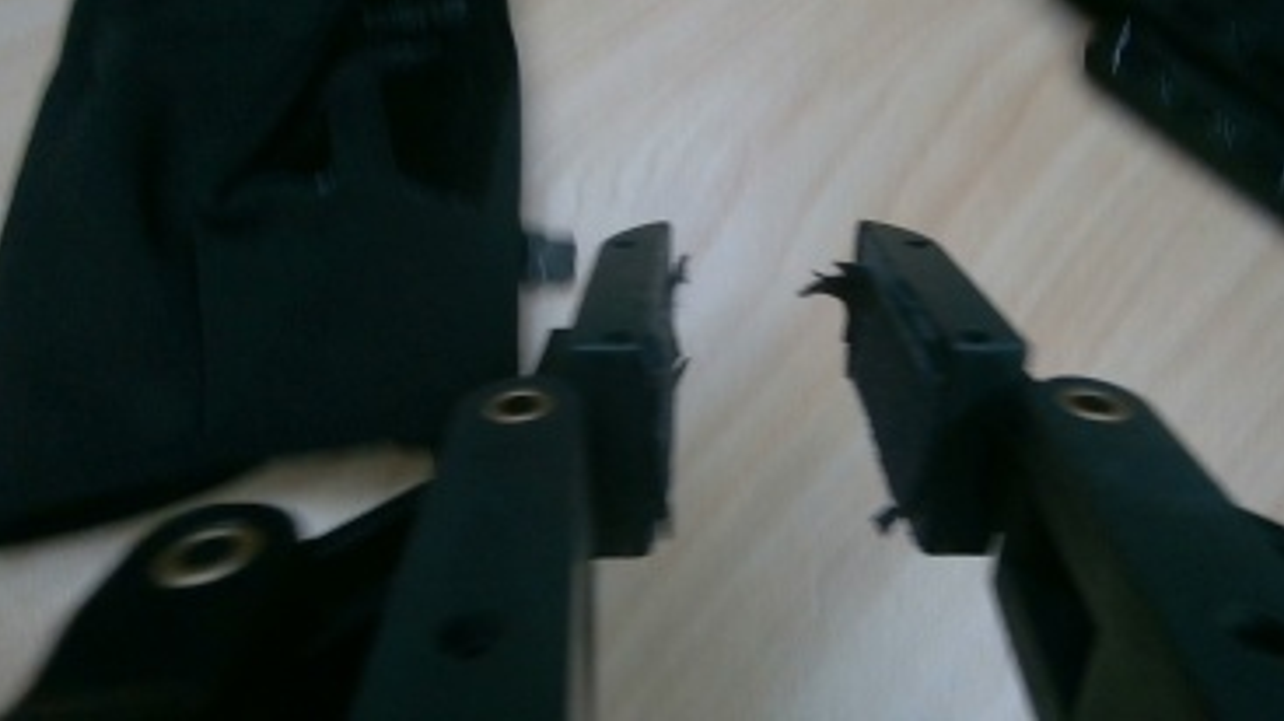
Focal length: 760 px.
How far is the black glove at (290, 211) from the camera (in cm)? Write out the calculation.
Physical size: about 9.4 cm
Endpoints: (12, 211), (516, 211)
Size in pixels = 516 - 12 = 504 px
Depth = focal length * physical size / size in pixels = 760 * 9.4 / 504 = 14.2 cm
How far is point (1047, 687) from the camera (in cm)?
7.0
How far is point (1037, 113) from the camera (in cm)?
19.9
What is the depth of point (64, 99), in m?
0.156
